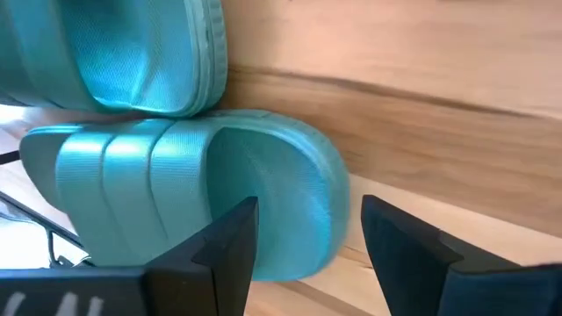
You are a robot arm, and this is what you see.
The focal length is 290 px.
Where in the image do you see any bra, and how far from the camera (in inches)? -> not in this picture
Out of the spot at 306,230 and the spot at 435,89, which is closer in? -> spot at 435,89
How far from the camera would you say the spot at 30,21 is, in inches? -> 5.0
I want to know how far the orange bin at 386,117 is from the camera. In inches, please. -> not found
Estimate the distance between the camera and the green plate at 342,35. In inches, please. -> green plate not found
